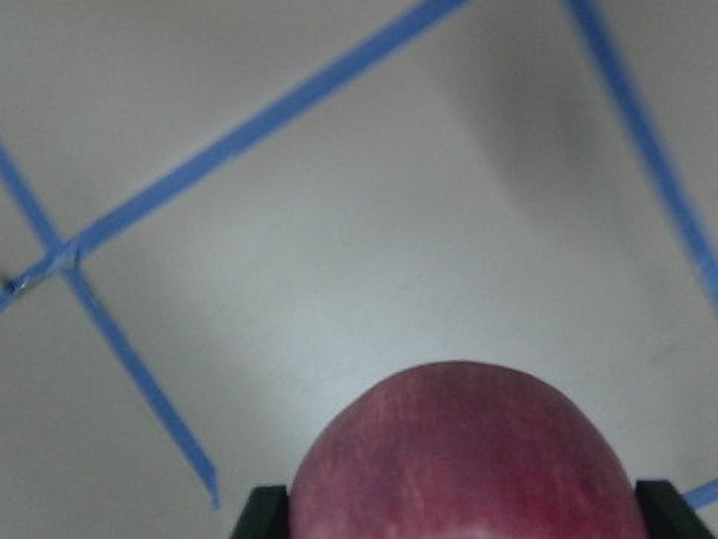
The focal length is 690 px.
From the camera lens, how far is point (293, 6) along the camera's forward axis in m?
0.274

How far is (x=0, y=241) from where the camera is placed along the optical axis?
32.2cm

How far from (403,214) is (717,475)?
0.179 m

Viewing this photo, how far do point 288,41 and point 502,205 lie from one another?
10.8cm

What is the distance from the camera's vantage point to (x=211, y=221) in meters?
0.303

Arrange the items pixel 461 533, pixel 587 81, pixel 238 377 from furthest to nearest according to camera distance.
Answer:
pixel 238 377 > pixel 587 81 > pixel 461 533

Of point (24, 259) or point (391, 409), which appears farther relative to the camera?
point (24, 259)

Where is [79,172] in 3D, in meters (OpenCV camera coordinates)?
(-0.120, -0.042, 0.308)

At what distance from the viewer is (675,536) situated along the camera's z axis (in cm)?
12.3

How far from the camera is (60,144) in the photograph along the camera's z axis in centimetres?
30.6

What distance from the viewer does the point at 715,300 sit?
0.275 meters

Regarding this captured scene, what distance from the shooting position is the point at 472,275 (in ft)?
0.950

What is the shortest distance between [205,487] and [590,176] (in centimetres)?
22.7

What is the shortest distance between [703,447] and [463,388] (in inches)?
7.76

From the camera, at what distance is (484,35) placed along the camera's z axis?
26.5 cm

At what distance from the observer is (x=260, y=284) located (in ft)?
1.005

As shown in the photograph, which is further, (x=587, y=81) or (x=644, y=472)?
(x=644, y=472)

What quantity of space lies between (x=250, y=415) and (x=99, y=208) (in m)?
0.114

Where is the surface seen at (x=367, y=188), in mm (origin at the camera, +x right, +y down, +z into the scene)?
(4, -33, 288)

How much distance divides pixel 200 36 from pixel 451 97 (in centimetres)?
10.4

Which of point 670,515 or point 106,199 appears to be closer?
point 670,515

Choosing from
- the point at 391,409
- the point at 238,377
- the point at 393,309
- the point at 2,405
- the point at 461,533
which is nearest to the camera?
the point at 461,533

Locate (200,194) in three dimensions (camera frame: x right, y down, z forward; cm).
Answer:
(-6.7, -3.2, 30.1)
